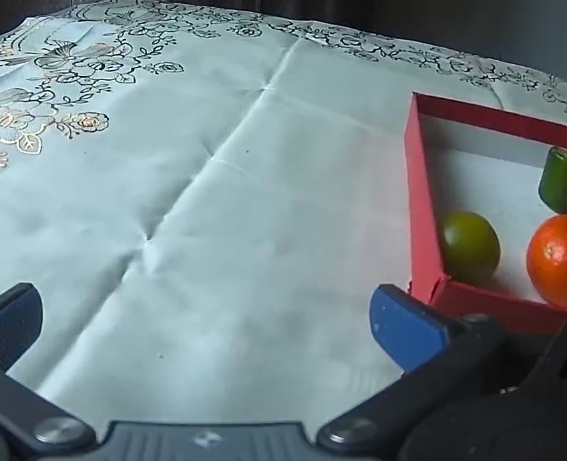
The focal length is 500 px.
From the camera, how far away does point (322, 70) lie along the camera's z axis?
0.412 metres

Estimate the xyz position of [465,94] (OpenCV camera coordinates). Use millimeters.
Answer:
(168, -117, 419)

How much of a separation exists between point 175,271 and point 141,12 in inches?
16.09

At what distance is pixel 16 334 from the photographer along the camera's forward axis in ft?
0.363

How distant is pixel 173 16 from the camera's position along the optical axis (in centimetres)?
49.8

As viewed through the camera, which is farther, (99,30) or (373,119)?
(99,30)

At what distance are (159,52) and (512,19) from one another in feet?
3.060

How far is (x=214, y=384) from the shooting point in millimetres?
165

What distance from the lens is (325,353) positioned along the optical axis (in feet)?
0.601

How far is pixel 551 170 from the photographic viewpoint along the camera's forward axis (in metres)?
0.273

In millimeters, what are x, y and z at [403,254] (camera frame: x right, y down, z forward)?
(58, 12, 235)

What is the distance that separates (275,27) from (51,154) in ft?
1.105

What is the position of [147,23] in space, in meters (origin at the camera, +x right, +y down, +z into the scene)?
(-0.140, -0.217, 0.475)

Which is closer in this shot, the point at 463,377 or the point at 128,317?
the point at 463,377

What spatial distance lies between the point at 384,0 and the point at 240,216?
113.5 cm

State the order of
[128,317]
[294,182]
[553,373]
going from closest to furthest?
[553,373] → [128,317] → [294,182]

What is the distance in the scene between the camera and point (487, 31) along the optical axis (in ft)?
3.437

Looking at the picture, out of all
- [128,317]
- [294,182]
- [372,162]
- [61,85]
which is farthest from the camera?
[61,85]

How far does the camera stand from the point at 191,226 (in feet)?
0.750

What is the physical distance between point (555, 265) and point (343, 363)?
4.23 inches

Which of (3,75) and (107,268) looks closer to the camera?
(107,268)

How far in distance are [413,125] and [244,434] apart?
256 millimetres

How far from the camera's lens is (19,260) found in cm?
19.3
